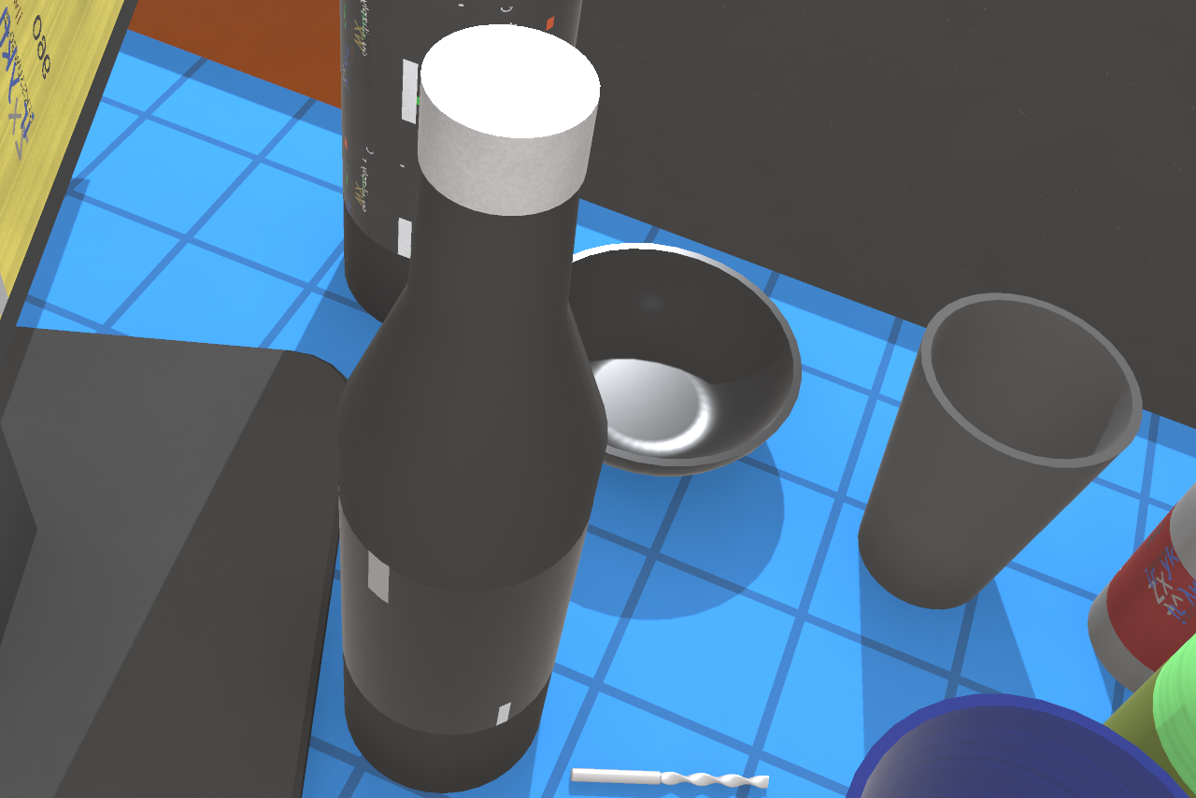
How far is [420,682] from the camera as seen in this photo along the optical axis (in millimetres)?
323

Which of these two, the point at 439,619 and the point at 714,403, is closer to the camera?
the point at 439,619

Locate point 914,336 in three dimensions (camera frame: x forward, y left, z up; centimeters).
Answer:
(52.0, -12.6, 2.5)

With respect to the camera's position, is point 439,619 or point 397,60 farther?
point 397,60

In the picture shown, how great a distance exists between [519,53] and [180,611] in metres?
0.236

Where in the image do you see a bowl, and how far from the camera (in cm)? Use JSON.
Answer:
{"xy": [681, 357], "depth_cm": 49.0}

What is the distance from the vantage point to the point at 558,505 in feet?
0.902

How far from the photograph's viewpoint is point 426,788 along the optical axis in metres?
0.373

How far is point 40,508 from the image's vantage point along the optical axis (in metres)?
0.404

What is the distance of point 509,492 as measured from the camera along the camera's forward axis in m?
0.266

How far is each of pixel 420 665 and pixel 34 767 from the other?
0.400 feet

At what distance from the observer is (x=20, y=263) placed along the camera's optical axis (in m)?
0.334

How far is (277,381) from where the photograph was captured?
448 mm

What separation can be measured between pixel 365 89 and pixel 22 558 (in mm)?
177

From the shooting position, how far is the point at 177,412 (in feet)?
1.425

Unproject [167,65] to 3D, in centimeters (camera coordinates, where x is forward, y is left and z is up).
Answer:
(55.9, 18.5, 14.3)

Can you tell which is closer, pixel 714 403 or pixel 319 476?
pixel 319 476
